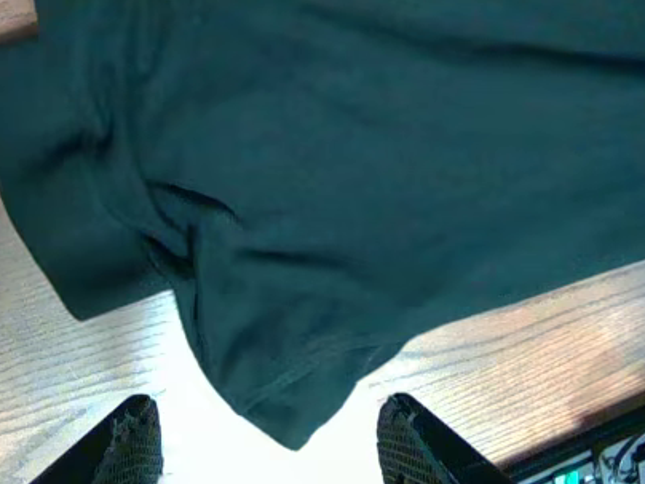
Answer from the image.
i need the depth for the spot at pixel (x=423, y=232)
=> That's 36.8 centimetres.
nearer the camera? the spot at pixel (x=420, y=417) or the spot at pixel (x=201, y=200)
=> Going with the spot at pixel (x=420, y=417).
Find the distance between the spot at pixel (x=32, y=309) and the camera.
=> The spot at pixel (x=32, y=309) sits about 33.3 centimetres away.
